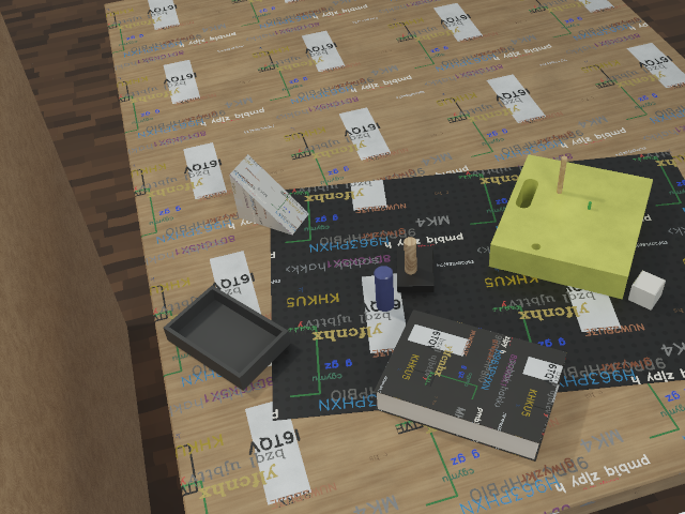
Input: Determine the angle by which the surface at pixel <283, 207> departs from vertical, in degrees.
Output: about 48 degrees
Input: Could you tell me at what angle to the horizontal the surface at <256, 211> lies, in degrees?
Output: about 90 degrees
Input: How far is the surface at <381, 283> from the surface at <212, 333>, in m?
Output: about 0.210 meters
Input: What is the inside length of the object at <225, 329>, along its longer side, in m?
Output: about 0.114 meters
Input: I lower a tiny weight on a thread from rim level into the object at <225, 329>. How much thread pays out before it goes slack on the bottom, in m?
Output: about 0.019 meters
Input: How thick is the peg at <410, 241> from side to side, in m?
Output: about 0.015 meters
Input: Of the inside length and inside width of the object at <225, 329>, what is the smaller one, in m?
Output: about 0.072 meters
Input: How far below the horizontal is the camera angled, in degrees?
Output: about 46 degrees
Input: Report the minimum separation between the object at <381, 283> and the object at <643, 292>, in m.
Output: about 0.275 meters
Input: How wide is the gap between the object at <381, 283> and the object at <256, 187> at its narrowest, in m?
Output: about 0.165 meters
